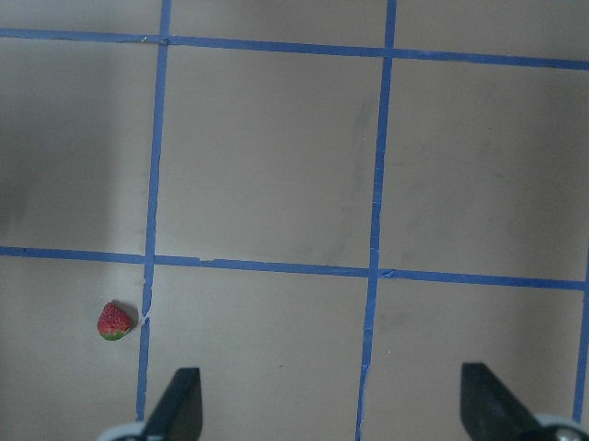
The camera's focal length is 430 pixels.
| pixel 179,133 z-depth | 0.460 m |
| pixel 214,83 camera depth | 0.457 m |
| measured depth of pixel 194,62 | 0.456 m |
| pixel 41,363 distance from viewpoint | 0.470 m |
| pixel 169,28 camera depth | 0.455 m |
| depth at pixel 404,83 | 0.455 m |
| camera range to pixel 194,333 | 0.469 m |
